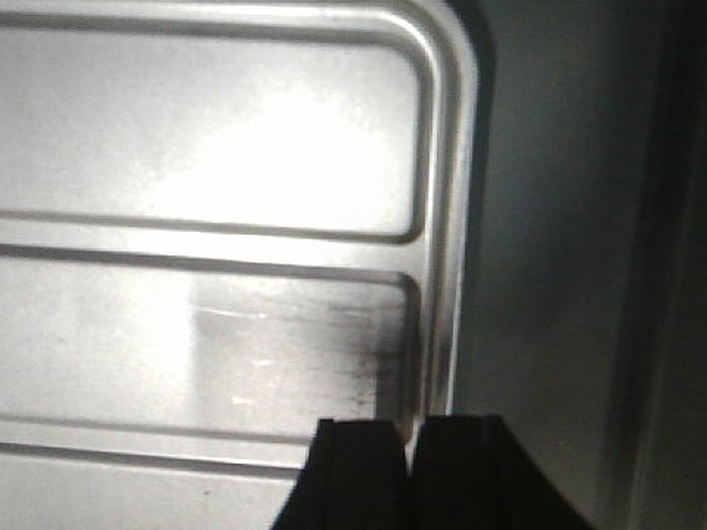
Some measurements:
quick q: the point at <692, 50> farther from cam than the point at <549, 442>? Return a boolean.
false
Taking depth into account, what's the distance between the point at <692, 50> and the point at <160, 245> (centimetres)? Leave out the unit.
11.2
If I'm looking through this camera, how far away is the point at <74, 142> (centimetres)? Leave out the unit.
15.3
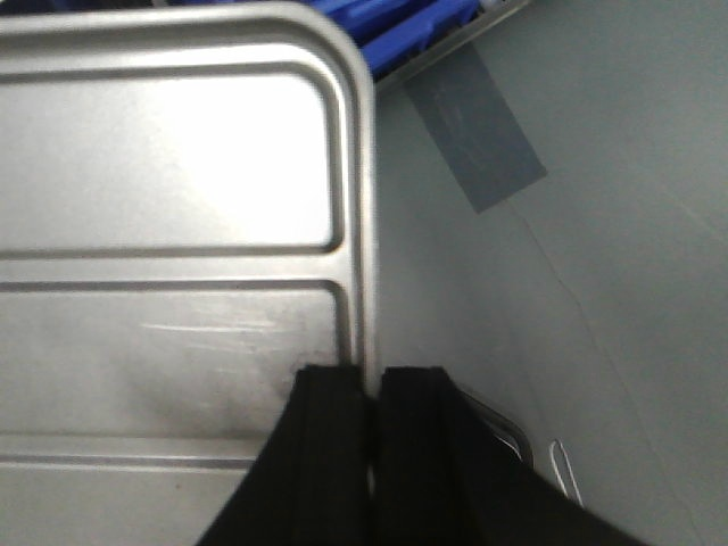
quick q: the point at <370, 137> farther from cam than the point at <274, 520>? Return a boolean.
true
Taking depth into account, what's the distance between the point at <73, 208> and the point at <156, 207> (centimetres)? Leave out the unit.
1.8
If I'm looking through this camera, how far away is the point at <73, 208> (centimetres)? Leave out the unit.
12.2
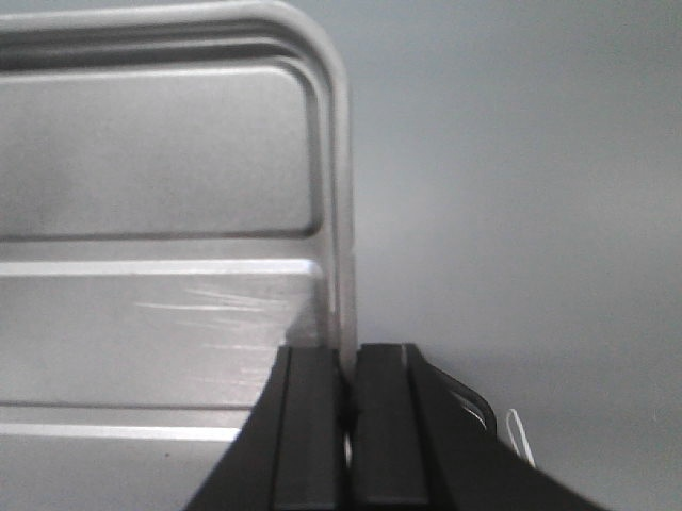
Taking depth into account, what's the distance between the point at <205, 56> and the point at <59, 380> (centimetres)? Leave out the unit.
9.8
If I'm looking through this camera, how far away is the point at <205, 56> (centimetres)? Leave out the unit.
11.0
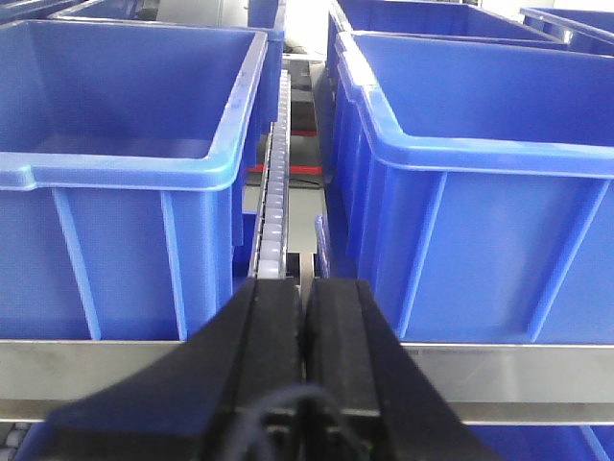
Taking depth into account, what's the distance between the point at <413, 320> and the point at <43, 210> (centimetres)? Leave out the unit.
26.7
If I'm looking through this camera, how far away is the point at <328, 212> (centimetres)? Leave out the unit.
53.7
